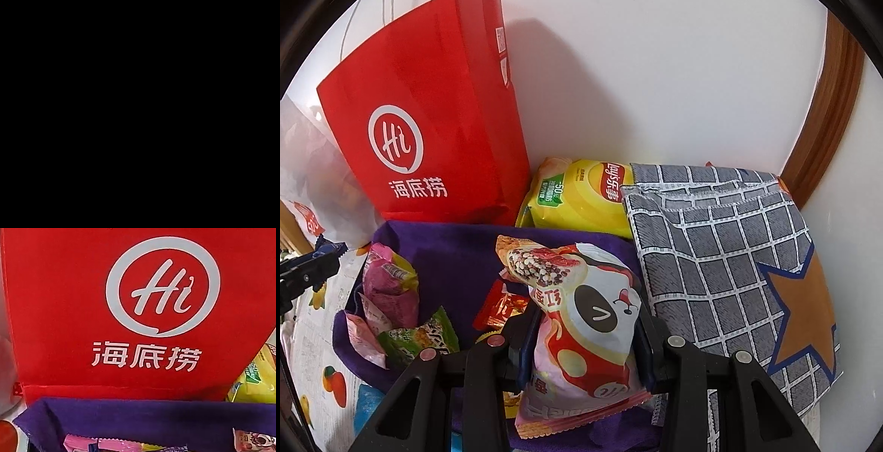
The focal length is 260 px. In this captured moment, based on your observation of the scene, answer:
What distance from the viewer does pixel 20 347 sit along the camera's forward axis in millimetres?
196

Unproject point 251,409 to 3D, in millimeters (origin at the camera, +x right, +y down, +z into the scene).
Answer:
(133, 76, 279)

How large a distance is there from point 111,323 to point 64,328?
1.42 inches

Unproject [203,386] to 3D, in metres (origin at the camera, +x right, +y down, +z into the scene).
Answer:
(0.067, 0.046, 0.259)

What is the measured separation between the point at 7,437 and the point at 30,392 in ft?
0.186

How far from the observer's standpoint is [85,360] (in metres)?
0.219

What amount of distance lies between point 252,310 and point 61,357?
16.4 centimetres

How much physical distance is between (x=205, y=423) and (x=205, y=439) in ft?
0.058

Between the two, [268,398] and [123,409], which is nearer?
[123,409]

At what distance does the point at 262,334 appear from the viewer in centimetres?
22.5

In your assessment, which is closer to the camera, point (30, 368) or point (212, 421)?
point (30, 368)

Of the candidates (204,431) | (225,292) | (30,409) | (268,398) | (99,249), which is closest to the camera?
(99,249)

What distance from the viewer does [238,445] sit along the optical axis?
0.257 metres

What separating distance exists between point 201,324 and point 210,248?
2.62 inches

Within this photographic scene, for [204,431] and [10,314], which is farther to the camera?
[204,431]

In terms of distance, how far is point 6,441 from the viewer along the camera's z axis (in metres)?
0.224

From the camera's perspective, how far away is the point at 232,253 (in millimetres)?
170

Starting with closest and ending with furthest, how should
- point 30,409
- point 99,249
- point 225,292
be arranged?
1. point 99,249
2. point 225,292
3. point 30,409

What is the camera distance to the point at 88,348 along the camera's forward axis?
211 millimetres

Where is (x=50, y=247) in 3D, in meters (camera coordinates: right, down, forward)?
(-0.053, -0.060, 0.151)

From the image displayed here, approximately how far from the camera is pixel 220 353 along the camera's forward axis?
0.233 m

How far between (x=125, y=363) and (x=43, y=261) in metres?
0.113

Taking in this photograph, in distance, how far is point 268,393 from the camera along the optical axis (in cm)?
30.4
